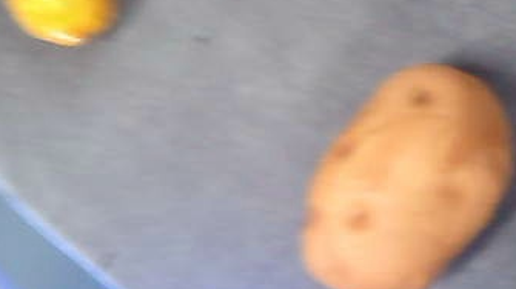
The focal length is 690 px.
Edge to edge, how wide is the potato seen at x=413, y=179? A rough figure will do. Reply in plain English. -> The potato seen at x=413, y=179 is roughly 6 cm across.
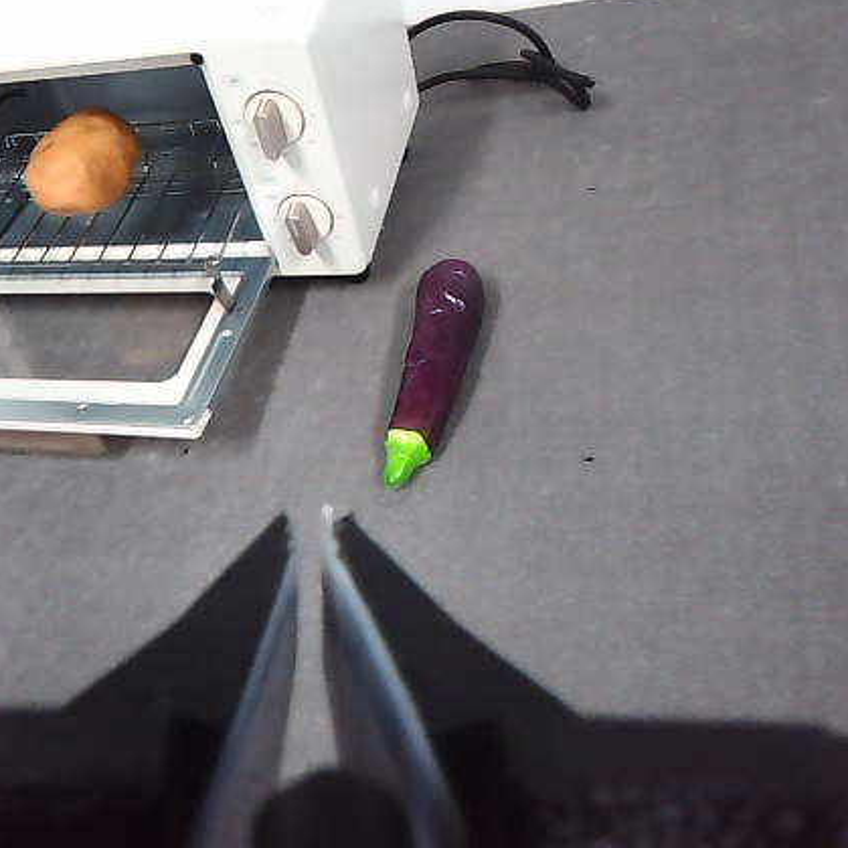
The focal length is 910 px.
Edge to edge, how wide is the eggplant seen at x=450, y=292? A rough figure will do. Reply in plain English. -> The eggplant seen at x=450, y=292 is roughly 3 cm across.
